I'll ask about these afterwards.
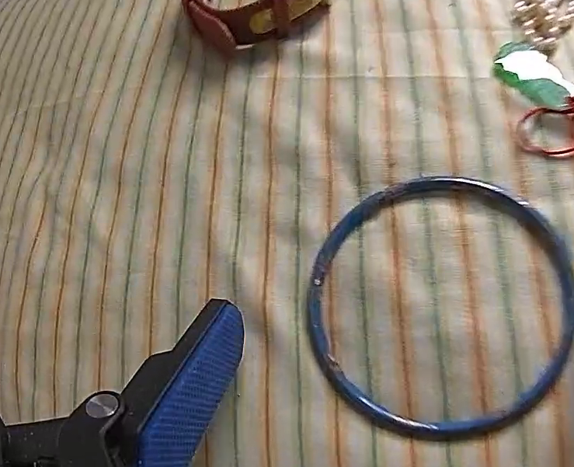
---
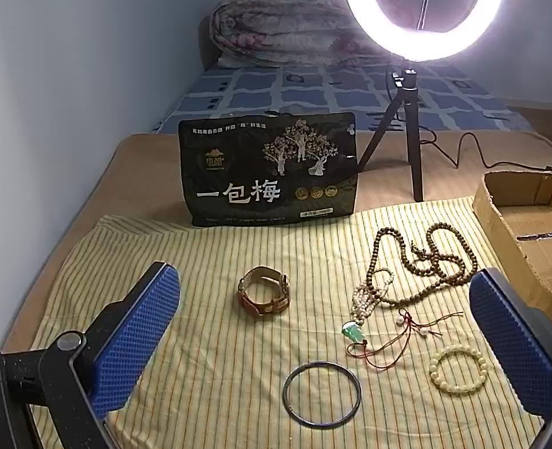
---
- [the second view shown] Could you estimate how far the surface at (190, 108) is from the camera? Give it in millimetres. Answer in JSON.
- {"answer_mm": 902}
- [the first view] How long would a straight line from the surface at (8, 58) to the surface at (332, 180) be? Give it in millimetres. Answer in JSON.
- {"answer_mm": 189}
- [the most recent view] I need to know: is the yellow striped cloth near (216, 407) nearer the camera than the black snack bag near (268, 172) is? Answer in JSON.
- {"answer": true}
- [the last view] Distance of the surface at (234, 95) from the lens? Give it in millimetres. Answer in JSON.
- {"answer_mm": 951}
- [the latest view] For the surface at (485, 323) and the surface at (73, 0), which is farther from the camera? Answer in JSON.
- {"answer": "surface at (73, 0)"}
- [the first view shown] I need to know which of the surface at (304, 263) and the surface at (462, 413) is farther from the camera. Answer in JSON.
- {"answer": "surface at (304, 263)"}
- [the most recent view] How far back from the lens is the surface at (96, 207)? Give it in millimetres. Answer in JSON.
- {"answer_mm": 524}
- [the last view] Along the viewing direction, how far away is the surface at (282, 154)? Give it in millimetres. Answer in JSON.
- {"answer_mm": 447}
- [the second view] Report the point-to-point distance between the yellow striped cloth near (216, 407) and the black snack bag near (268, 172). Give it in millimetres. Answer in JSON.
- {"answer_mm": 293}
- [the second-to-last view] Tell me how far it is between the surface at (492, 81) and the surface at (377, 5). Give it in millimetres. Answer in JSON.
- {"answer_mm": 52}
